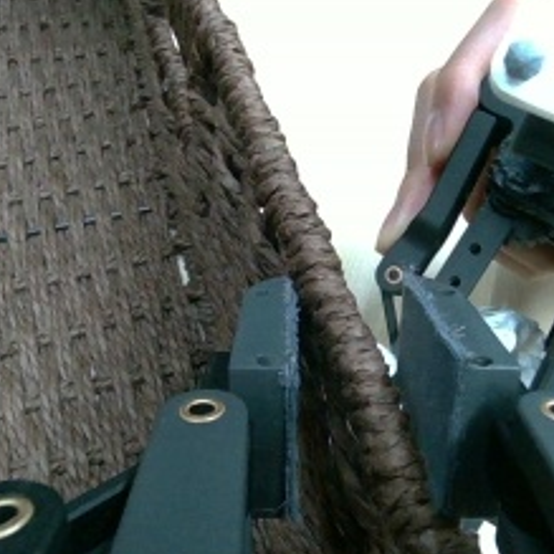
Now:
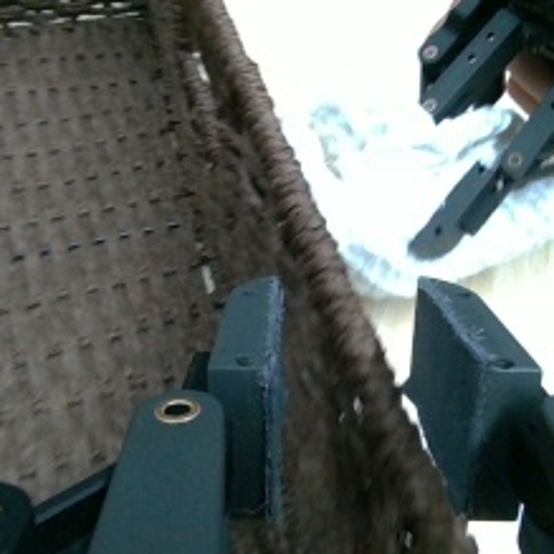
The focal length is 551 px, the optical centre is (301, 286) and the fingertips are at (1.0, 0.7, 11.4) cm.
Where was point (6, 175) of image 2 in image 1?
out of view
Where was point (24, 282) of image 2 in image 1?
out of view
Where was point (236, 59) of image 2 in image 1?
[210, 16]
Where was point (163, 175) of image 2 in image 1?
[133, 156]
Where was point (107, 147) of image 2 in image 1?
[72, 125]
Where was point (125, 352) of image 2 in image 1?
[90, 351]
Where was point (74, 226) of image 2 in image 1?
[34, 211]
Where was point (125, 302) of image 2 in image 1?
[90, 295]
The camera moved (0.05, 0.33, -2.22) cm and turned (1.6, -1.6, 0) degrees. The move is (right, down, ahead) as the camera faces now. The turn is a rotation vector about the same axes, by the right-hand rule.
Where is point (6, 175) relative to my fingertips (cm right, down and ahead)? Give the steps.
Same point in image 1: out of view, so can't triangulate
Depth ≈ 27.1 cm
Right of the camera = (x - centre x) * depth / focal length = (6 - 301) * 27.1 / 551 = -14.5 cm
Down from the camera = (y - centre y) * depth / focal length = (175 - 286) * 27.1 / 551 = -5.5 cm
From the fingertips = (right, down, depth) - fingertips = (-14.5, -5.5, 27.1) - (1.0, 0.7, 11.4) = (-15.5, -6.2, 15.7) cm
If I closed now, would that point be between the fingertips? no
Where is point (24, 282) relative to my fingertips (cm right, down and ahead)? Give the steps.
Same point in image 1: out of view, so can't triangulate
Depth ≈ 24.2 cm
Right of the camera = (x - centre x) * depth / focal length = (24 - 301) * 24.2 / 551 = -12.2 cm
Down from the camera = (y - centre y) * depth / focal length = (282 - 286) * 24.2 / 551 = -0.2 cm
From the fingertips = (right, down, depth) - fingertips = (-12.2, -0.2, 24.2) - (1.0, 0.7, 11.4) = (-13.2, -0.9, 12.8) cm
If I closed now, would that point be between the fingertips? no
